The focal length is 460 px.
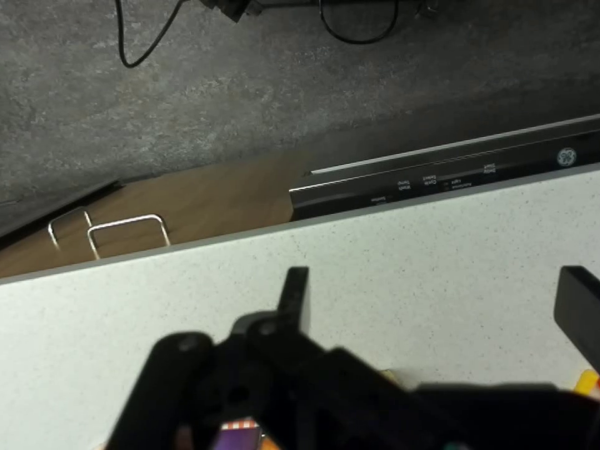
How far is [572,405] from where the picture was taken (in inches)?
3.40

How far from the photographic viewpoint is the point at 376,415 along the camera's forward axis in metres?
0.08

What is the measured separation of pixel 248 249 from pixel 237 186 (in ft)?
1.23

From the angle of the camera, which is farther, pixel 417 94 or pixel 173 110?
pixel 173 110

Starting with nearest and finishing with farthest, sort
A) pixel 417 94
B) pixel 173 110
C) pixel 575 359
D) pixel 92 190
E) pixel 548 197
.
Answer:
pixel 548 197, pixel 575 359, pixel 92 190, pixel 417 94, pixel 173 110

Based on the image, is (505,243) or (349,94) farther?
(349,94)

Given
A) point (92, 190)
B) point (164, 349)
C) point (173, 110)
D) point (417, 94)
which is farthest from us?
point (173, 110)

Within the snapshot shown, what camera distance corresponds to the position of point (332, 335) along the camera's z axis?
0.54 meters

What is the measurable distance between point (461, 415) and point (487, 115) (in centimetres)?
129.4

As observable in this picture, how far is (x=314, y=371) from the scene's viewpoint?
0.304 ft

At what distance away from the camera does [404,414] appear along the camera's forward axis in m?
0.08

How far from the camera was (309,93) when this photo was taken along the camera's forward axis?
1.29m

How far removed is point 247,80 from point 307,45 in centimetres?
19.5

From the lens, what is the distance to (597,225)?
1.460 feet

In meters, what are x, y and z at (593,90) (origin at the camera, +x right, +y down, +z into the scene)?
(0.795, -0.364, 1.180)

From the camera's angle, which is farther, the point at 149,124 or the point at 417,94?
the point at 149,124

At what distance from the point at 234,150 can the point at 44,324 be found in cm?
87.9

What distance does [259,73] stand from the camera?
1295mm

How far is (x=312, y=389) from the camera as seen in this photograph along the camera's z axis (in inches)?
3.52

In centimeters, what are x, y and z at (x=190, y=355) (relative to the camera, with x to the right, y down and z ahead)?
(-2.5, 3.0, 10.6)

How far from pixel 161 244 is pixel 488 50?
101.2 cm

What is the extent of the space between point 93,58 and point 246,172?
0.68 m

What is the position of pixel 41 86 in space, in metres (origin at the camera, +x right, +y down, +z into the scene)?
(-0.737, -0.398, 1.390)
